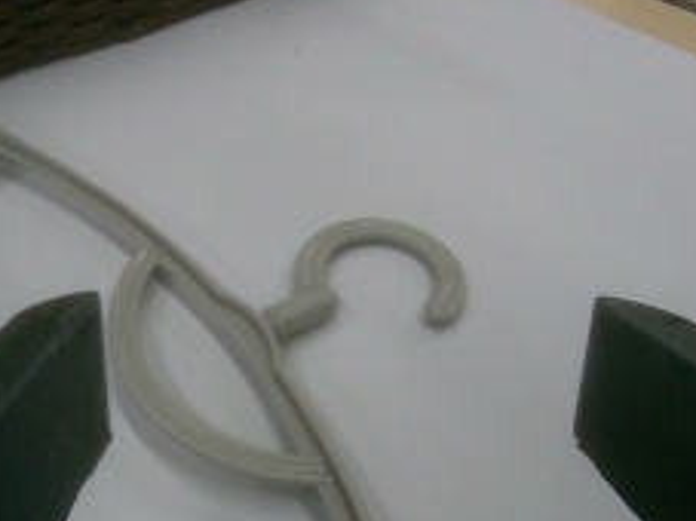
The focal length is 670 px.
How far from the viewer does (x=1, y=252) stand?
260mm

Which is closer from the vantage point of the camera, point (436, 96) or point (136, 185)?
point (136, 185)

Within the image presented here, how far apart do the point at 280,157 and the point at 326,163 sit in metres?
0.022

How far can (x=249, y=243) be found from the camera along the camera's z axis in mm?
274

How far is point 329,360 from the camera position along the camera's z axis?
0.235 m

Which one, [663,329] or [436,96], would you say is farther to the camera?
[436,96]

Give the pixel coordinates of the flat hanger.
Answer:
(219, 332)

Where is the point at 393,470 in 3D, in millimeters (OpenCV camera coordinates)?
(14, 65, 207)

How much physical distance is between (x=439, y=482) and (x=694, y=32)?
1.290 feet

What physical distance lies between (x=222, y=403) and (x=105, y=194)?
11.4 centimetres

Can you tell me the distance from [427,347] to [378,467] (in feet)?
0.168

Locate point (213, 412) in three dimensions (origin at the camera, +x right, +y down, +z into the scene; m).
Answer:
(-0.045, 0.050, 0.216)

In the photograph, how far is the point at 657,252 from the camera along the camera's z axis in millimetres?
285

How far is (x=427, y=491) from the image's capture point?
203mm

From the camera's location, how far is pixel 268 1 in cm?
43.0

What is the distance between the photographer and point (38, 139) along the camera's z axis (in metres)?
0.316

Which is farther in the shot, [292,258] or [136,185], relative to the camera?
[136,185]

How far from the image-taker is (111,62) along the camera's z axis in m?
0.369
